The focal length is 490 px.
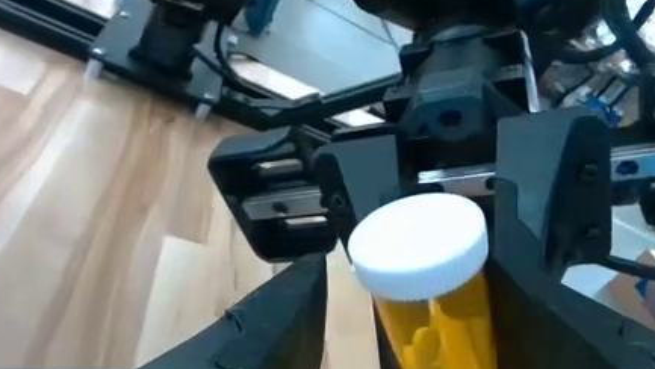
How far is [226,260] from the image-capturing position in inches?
15.27

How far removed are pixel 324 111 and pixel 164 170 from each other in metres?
0.199

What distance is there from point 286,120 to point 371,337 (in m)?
0.271

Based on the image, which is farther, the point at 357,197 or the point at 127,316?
the point at 127,316

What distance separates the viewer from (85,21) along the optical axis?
528 millimetres

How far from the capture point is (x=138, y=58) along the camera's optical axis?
509 mm

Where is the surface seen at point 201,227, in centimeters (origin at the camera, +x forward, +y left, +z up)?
(40.3, 10.0, -3.5)

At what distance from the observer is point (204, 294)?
354 millimetres

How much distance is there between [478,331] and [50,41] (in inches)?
20.42

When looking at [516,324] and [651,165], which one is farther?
[651,165]

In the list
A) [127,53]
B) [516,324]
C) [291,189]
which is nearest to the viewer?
[516,324]

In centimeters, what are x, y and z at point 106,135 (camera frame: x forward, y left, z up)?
(43.4, 18.6, 4.2)

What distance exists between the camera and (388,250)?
92mm

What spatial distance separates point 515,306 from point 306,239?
11.4 centimetres

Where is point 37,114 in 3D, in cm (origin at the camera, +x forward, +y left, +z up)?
(41.4, 23.2, 5.6)

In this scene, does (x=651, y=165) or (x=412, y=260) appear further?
(x=651, y=165)

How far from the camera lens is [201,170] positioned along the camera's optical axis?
0.461 metres

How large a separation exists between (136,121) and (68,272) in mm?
189

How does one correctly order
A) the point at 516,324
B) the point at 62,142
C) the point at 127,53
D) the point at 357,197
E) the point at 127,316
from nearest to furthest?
the point at 516,324
the point at 357,197
the point at 127,316
the point at 62,142
the point at 127,53

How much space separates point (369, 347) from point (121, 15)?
435 millimetres

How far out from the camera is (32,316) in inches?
11.26

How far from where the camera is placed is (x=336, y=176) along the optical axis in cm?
16.1

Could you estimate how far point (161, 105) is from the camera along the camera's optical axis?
1.671 ft
